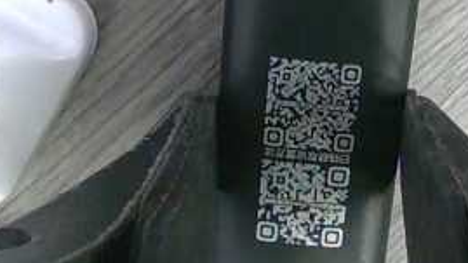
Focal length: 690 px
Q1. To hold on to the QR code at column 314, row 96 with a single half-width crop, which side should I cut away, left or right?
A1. Left

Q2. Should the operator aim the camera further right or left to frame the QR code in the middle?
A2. Right

